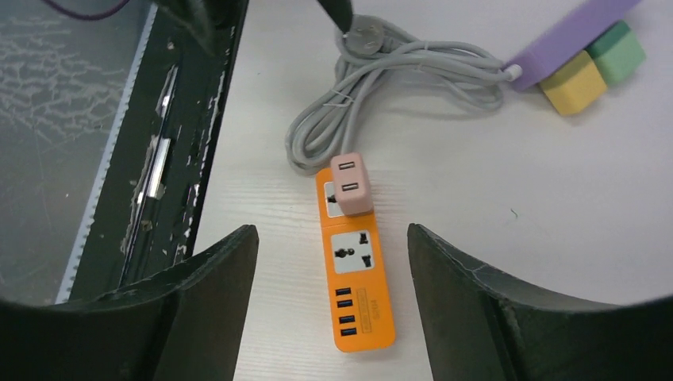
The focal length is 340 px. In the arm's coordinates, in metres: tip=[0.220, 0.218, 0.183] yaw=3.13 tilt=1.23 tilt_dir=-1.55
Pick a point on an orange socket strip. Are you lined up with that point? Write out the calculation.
Orange socket strip: pixel (363, 325)
Spot straight below the gripper: (347, 270)
Offset right in the image ≈ 0.011 m
Offset up in the image ≈ -0.043 m
Image right, in the arm's axes = (cos(yaw), sin(yaw)) = (cos(3.13), sin(3.13)) = (-1.000, 0.012)
Image up, in the arm's axes = (-sin(yaw), cos(yaw)) = (-0.012, -1.000)
Move = offset right * image right + offset up * image up = 0.011 * (-1.000, 0.012) + (-0.043) * (-0.012, -1.000) = (-0.010, 0.043) m
Target = tip + move = (0.220, 0.218) + (-0.010, 0.043) = (0.210, 0.261) m
Length of the move = sqrt((-0.010)^2 + 0.043^2) = 0.044 m
Lined up (within 0.02 m)? 0.044 >= 0.02, so no
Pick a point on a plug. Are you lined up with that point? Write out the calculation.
Plug: pixel (349, 171)
Spot straight below the gripper: (347, 270)
Offset right in the image ≈ 0.004 m
Offset up in the image ≈ 0.069 m
Image right, in the arm's axes = (cos(yaw), sin(yaw)) = (cos(3.13), sin(3.13)) = (-1.000, 0.012)
Image up, in the arm's axes = (-sin(yaw), cos(yaw)) = (-0.012, -1.000)
Move = offset right * image right + offset up * image up = 0.004 * (-1.000, 0.012) + 0.069 * (-0.012, -1.000) = (-0.005, -0.069) m
Target = tip + move = (0.220, 0.218) + (-0.005, -0.069) = (0.215, 0.149) m
Length of the move = sqrt((-0.005)^2 + (-0.069)^2) = 0.069 m
Lined up (within 0.02 m)? 0.069 >= 0.02, so no
